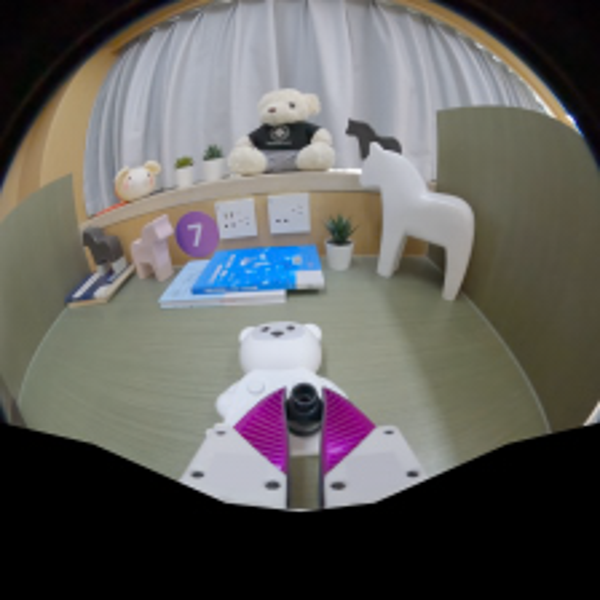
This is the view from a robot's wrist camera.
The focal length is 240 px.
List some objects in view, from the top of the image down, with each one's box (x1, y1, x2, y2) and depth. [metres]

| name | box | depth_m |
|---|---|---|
| white teddy bear | [228, 88, 335, 174] | 0.451 |
| black horse figurine | [346, 121, 402, 161] | 0.444 |
| white horse figurine | [359, 142, 474, 300] | 0.349 |
| small potted plant | [204, 145, 225, 182] | 0.484 |
| small potted plant | [174, 155, 196, 188] | 0.522 |
| white bear figurine | [115, 161, 161, 201] | 0.468 |
| white wall socket | [268, 193, 311, 233] | 0.474 |
| white wall socket | [214, 198, 257, 238] | 0.479 |
| purple round sign | [177, 212, 220, 257] | 0.499 |
| small potted plant | [324, 214, 356, 271] | 0.454 |
| pink horse figurine | [131, 214, 174, 281] | 0.442 |
| blue book | [193, 244, 324, 295] | 0.435 |
| light blue book | [158, 260, 287, 308] | 0.401 |
| white teddy bear | [217, 321, 343, 426] | 0.219 |

